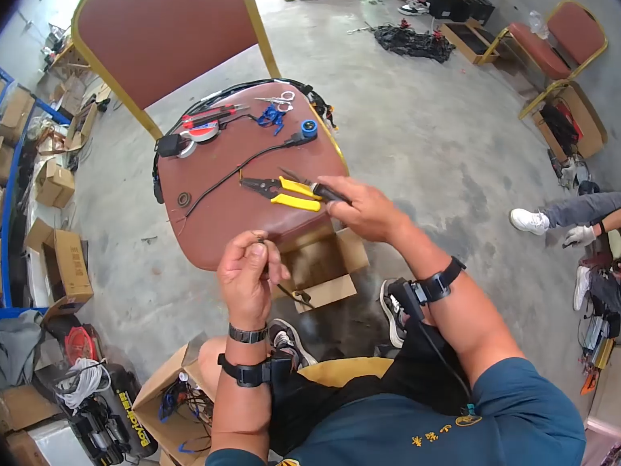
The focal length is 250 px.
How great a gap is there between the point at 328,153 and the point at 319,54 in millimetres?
964

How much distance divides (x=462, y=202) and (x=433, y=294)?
768 mm

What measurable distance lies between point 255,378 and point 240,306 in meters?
0.118

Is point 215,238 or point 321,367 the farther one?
point 321,367

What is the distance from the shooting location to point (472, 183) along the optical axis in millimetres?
897

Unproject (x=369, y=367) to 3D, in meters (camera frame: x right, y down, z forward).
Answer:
(0.144, 0.333, 0.537)

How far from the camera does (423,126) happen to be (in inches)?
37.07

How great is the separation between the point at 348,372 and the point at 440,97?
4.042 ft

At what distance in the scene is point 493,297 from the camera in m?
0.799

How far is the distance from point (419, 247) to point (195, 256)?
0.419m

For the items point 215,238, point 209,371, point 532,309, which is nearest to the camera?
point 209,371

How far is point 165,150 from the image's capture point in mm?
464

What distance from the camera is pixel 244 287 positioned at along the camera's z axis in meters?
0.296

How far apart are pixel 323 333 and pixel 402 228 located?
2.097ft

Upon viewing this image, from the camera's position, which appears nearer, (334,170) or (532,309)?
(334,170)

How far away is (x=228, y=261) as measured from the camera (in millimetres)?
311

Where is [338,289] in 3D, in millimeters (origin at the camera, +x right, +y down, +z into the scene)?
(83, 172, 741)

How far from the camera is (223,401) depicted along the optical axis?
0.978 ft

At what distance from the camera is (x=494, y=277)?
81.7 centimetres

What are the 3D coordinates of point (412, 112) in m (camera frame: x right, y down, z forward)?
(0.456, -0.549, 0.959)

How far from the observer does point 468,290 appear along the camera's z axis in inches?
11.38

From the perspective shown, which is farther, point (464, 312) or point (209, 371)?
point (209, 371)

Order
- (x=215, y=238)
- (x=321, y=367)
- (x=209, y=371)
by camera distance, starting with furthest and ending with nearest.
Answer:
(x=321, y=367) > (x=215, y=238) > (x=209, y=371)
